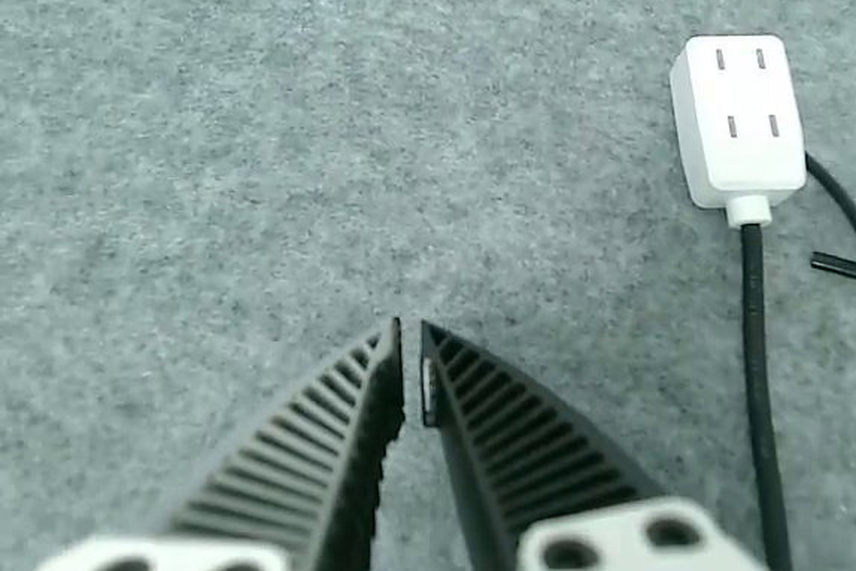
Question: Work out how long the plug at (731, 81) is.
Answer: About 2 inches

Question: From where this photo was taken, how far away is the plug at (731, 81)?
Answer: About 6 inches

